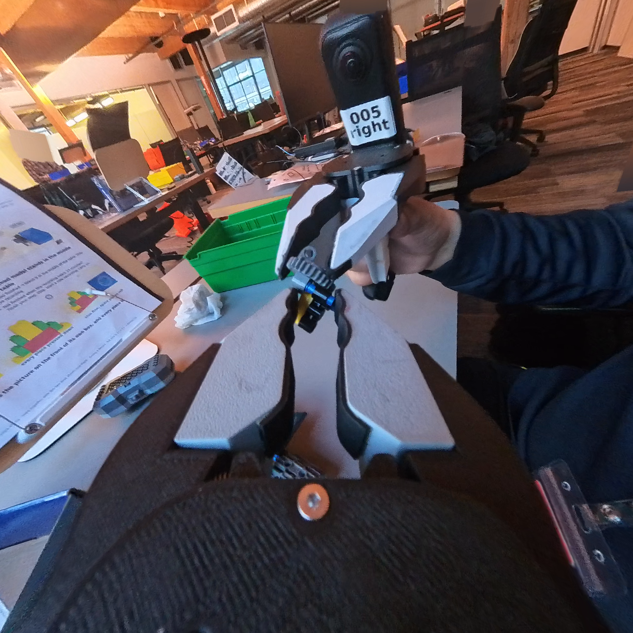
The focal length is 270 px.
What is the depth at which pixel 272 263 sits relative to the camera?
534 millimetres

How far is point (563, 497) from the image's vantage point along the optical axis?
7.59 inches

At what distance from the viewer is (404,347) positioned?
92 millimetres

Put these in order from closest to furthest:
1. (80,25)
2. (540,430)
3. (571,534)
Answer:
1. (571,534)
2. (540,430)
3. (80,25)

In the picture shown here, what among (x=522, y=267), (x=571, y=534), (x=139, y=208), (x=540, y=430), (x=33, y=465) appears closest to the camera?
(x=571, y=534)

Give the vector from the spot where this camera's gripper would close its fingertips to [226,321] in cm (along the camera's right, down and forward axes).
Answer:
(-16.7, 2.5, 34.4)

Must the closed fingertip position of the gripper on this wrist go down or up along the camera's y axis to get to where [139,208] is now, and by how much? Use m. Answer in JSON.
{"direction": "up", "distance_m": 0.684}

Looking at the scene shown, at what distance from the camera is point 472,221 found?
0.264 metres

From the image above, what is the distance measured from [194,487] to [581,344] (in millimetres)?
962

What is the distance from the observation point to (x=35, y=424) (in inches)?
11.98

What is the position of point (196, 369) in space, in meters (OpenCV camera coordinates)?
(-0.037, 0.017, 0.083)

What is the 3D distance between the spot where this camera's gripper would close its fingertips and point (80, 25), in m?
6.631

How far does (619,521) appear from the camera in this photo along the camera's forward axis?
0.162 meters

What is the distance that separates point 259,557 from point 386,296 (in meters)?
0.261

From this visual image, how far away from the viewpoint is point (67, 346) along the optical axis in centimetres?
35.8

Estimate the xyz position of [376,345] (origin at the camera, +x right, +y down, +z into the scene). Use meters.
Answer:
(0.021, 0.010, 0.093)

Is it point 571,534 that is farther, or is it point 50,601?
point 571,534

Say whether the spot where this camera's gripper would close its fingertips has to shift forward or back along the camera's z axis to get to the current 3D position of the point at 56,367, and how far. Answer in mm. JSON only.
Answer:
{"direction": "forward", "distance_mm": 190}

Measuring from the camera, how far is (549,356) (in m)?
0.769

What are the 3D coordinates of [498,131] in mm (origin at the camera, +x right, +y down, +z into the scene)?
(991, -1011, 1448)

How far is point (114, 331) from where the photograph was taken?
398mm

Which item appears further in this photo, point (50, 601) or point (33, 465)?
point (33, 465)

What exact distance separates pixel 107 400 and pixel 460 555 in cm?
44.3

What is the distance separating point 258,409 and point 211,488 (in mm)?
22

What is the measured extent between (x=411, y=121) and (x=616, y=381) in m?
1.139

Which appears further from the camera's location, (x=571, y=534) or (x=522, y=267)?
(x=522, y=267)

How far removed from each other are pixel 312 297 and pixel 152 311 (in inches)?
16.22
